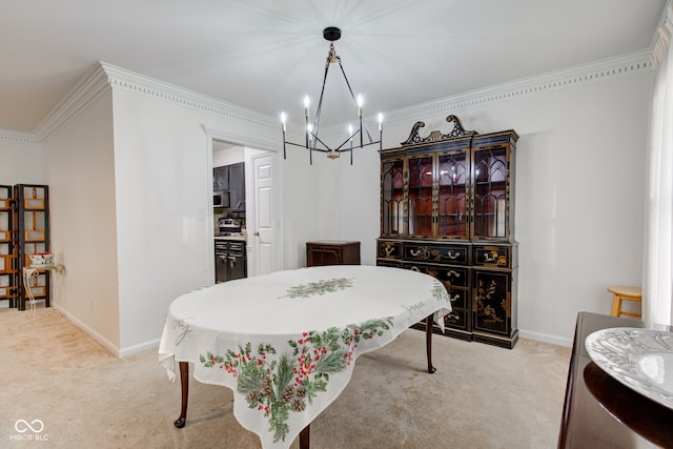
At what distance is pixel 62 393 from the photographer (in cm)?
216

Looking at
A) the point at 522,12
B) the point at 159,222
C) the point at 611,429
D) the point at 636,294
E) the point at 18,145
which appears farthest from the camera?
the point at 18,145

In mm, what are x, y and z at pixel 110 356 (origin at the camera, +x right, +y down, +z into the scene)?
(-1969, 1157, 2744)

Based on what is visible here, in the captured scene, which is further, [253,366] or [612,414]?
[253,366]

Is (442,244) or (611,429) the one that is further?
(442,244)

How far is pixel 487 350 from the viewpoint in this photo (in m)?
2.80

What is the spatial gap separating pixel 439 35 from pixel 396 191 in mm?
1743

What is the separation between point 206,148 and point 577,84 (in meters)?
3.57

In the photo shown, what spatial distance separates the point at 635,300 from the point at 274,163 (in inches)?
149

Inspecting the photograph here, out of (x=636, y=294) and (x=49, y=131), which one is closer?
(x=636, y=294)

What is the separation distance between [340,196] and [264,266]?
1.45 meters

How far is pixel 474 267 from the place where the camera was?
2977 millimetres

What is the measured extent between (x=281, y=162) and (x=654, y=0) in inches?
137

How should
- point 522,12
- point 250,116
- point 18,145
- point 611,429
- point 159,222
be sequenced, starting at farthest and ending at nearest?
1. point 18,145
2. point 250,116
3. point 159,222
4. point 522,12
5. point 611,429

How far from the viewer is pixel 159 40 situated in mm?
2229

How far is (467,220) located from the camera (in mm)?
3061

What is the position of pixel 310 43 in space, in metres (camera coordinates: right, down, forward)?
(-0.19, -1.31, 2.28)

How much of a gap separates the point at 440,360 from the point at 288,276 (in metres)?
1.47

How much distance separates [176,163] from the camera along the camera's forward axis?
3.06m

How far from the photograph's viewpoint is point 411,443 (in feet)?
5.46

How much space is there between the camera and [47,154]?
169 inches

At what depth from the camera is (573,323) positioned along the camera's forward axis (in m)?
2.86

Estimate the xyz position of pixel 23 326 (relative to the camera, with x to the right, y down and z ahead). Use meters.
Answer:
(-3.55, 1.16, 3.56)
